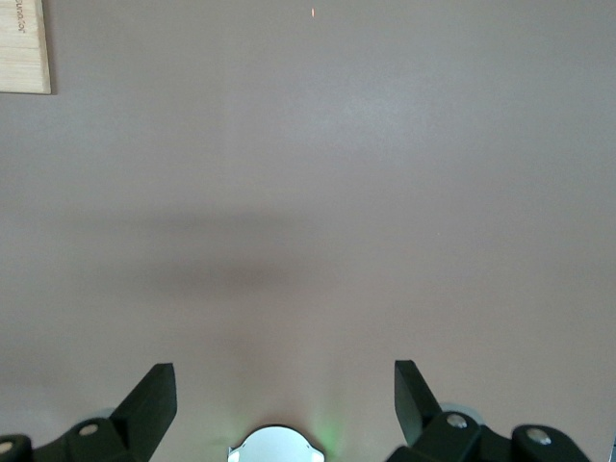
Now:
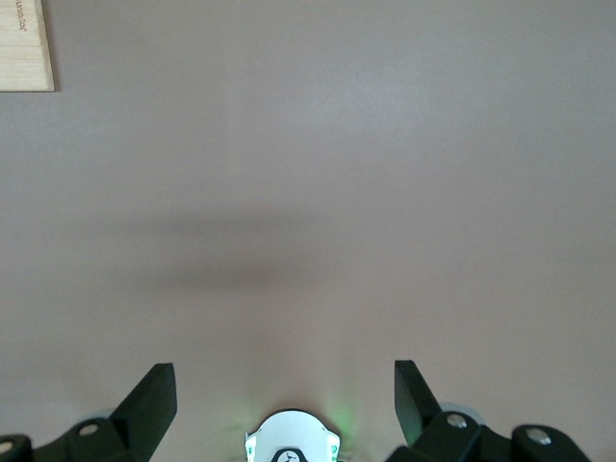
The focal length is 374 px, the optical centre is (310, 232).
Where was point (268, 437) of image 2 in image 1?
[251, 453]
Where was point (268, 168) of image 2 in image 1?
[263, 181]
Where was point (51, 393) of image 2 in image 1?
[31, 399]
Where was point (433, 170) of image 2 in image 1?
[429, 191]
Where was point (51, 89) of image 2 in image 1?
[47, 92]
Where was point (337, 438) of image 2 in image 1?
[321, 456]
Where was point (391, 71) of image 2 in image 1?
[391, 91]
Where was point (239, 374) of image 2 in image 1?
[225, 387]
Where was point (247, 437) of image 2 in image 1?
[230, 452]
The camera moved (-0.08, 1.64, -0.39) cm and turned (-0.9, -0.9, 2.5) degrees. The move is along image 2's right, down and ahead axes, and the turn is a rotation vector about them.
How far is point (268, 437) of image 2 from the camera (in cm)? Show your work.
In image 1: (251, 453)
Lens distortion: small
Corrected for the turn = (251, 453) rotated by (0.9, 0.9, -2.5) degrees = (267, 447)
Shift in y = 447 - 437 = 10 px
Pixels from centre = 447 - 232 = 215 px
Depth = (focal length * move down - pixels from centre * move ahead) / shift = (374 * 1.64 - 215 * (-0.39)) / 10 = (613.36 - (-83.85)) / 10 = 697.21 / 10 = 69.7 cm
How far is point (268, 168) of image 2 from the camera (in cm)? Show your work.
In image 1: (263, 181)
Lens distortion: small
Corrected for the turn = (263, 181) rotated by (0.9, 0.9, -2.5) degrees = (267, 177)
Shift in y = 177 - 168 = 9 px, too small to triangulate
Depth ~ 63.1 cm
